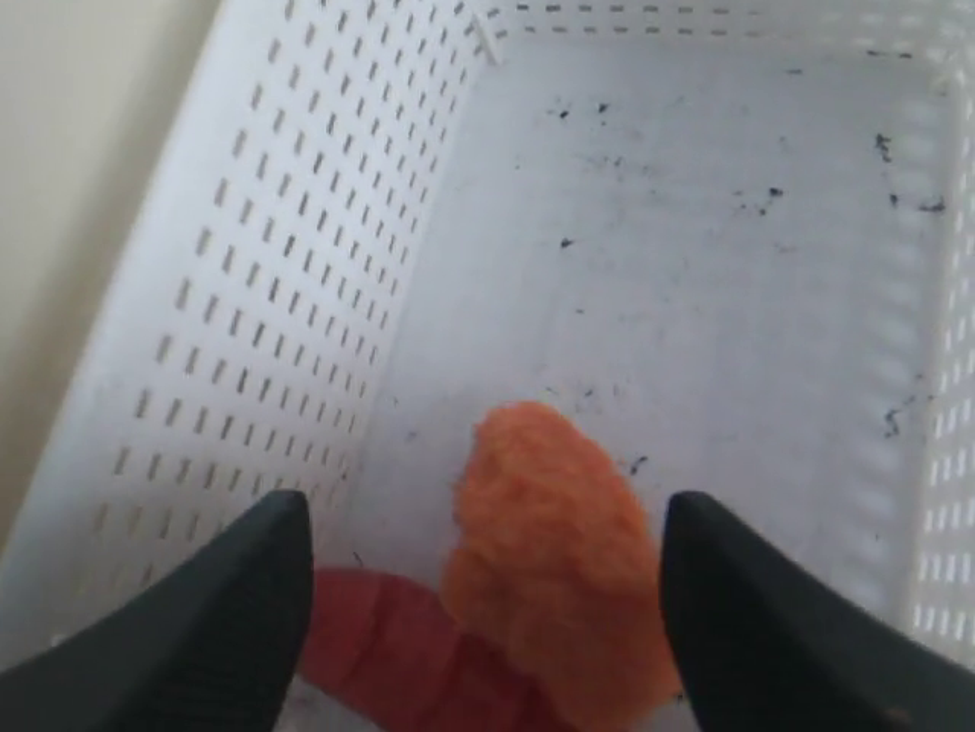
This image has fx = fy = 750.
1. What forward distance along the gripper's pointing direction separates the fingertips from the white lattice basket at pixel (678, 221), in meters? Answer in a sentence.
The remaining forward travel before the fingers are even with the white lattice basket at pixel (678, 221) is 0.088 m.
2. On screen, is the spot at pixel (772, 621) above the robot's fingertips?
No.
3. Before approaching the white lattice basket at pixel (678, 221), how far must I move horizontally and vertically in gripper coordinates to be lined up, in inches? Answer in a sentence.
The sideways and vertical offset from the gripper's axis to the white lattice basket at pixel (678, 221) is 1.9 in right and 1.3 in up.
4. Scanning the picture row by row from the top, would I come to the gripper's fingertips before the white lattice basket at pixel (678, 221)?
No.
